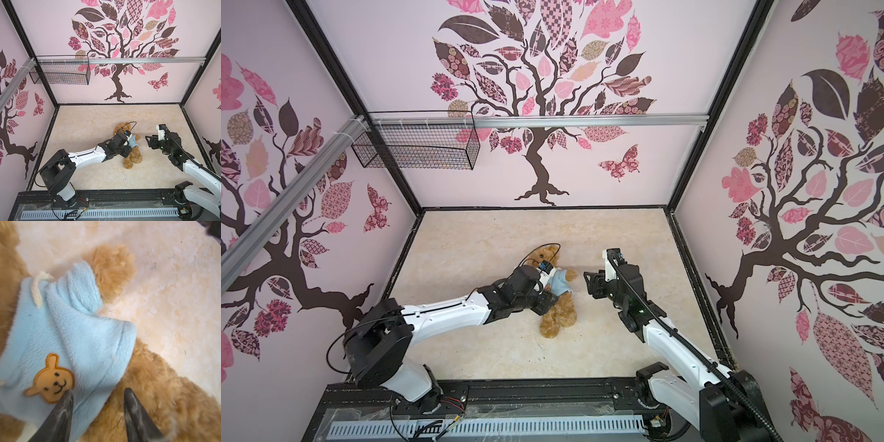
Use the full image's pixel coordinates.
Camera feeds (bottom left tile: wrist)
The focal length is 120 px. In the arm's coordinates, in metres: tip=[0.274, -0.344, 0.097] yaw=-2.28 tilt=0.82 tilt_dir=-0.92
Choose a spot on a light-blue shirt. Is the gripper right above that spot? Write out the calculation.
Light-blue shirt: pixel (63, 328)
Spot straight below the gripper: (96, 397)
Error right in the image ≈ -0.027 m
Error up in the image ≈ 0.045 m
Image right, in the arm's axes = (cos(yaw), sin(yaw)) = (cos(-2.28), sin(-2.28)) = (-0.651, -0.759)
Image up, in the arm's axes = (-sin(yaw), cos(yaw)) = (0.759, -0.651)
Move = error right × image right + error up × image up = -0.027 × (-0.651, -0.759) + 0.045 × (0.759, -0.651) = (0.052, -0.009) m
Target = tip + move = (0.274, -0.344) + (0.052, -0.009) = (0.326, -0.353) m
Distance to move = √(0.052² + (-0.009)²) = 0.053 m
Lined up (within 0.02 m)? 0.053 ≥ 0.02, so no
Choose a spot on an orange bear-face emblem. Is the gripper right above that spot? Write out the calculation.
Orange bear-face emblem: pixel (52, 383)
Spot straight below the gripper: (96, 397)
Error right in the image ≈ -0.033 m
Error up in the image ≈ 0.010 m
Image right, in the arm's axes = (cos(yaw), sin(yaw)) = (cos(-2.28), sin(-2.28)) = (-0.651, -0.759)
Image up, in the arm's axes = (-sin(yaw), cos(yaw)) = (0.759, -0.651)
Move = error right × image right + error up × image up = -0.033 × (-0.651, -0.759) + 0.010 × (0.759, -0.651) = (0.029, 0.019) m
Target = tip + move = (0.274, -0.344) + (0.029, 0.019) = (0.303, -0.325) m
Distance to move = √(0.029² + 0.019²) = 0.035 m
Lined up (within 0.02 m)? 0.035 ≥ 0.02, so no
